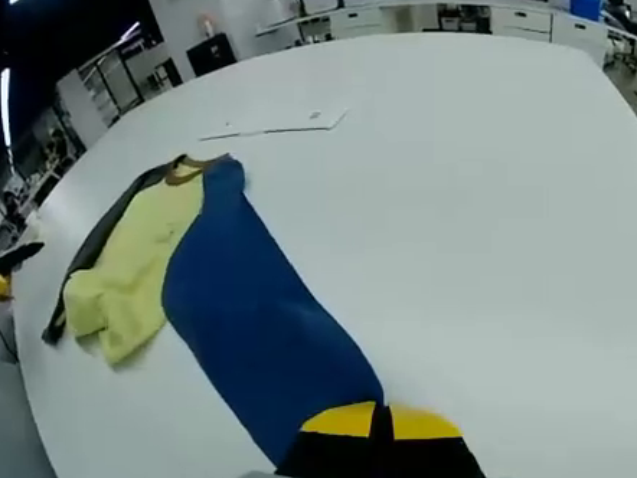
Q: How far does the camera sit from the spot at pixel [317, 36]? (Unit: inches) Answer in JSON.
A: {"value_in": 109.4}
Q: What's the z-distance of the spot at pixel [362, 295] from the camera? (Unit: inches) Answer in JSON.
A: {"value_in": 8.1}
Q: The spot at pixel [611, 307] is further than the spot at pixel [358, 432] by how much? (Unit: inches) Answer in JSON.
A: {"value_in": 1.9}
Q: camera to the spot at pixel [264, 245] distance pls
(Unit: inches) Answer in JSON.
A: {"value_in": 10.5}
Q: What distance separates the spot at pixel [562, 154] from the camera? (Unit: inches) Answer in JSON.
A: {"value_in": 9.3}
